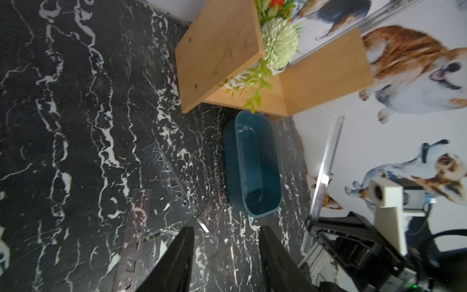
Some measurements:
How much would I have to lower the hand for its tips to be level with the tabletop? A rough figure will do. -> 24 centimeters.
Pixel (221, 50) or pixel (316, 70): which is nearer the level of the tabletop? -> Pixel (221, 50).
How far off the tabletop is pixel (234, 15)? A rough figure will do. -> 19 centimeters.
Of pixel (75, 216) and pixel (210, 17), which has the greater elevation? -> Pixel (210, 17).
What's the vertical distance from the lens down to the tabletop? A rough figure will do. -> 32 centimeters.
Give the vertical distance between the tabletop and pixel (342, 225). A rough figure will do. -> 23 centimeters.
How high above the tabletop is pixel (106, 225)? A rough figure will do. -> 0 centimeters.
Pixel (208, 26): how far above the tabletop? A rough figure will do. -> 13 centimeters.
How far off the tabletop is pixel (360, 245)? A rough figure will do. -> 24 centimeters.
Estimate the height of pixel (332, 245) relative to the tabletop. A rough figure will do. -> 21 centimeters.
